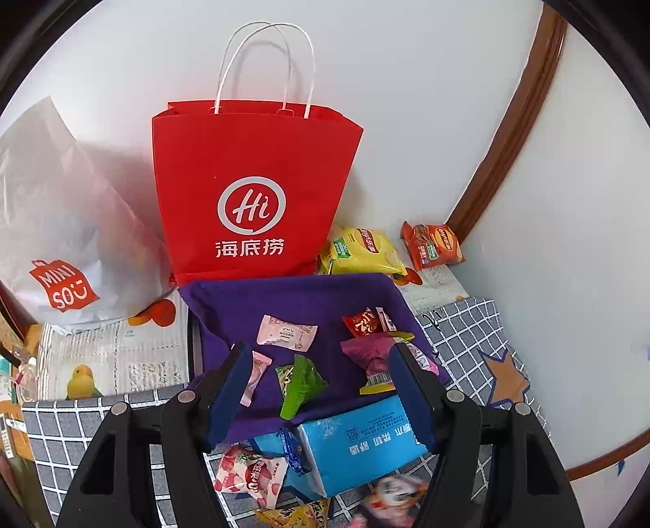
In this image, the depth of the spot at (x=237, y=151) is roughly 0.222 m.
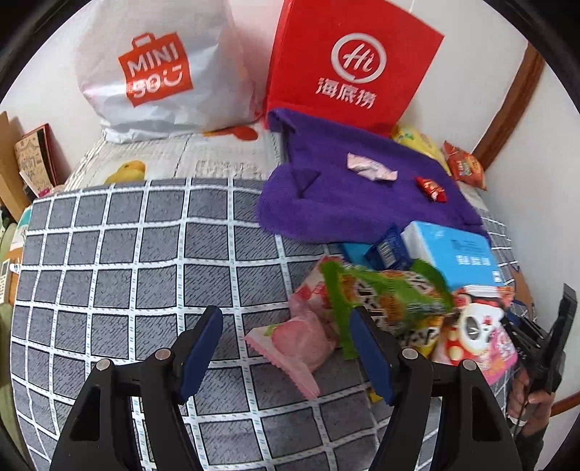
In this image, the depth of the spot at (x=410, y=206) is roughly 0.274 m.
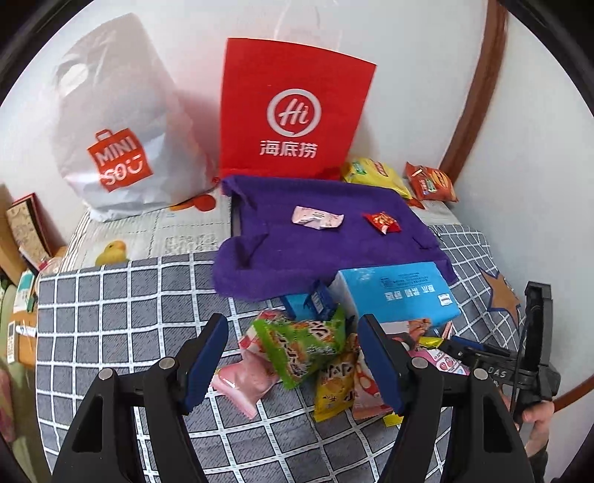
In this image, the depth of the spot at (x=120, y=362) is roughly 0.170 m.
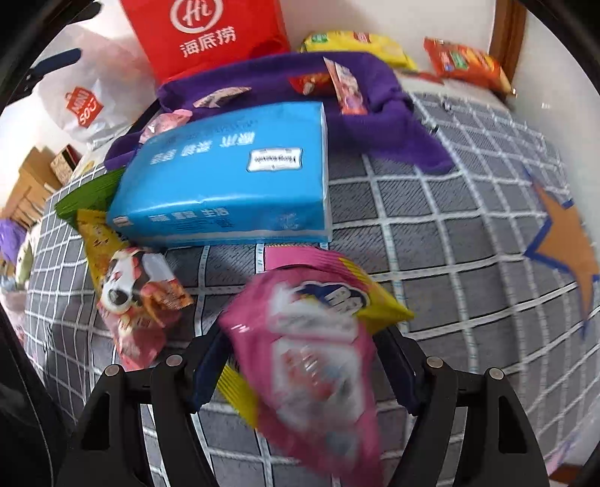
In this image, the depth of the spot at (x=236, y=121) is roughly 0.124 m.
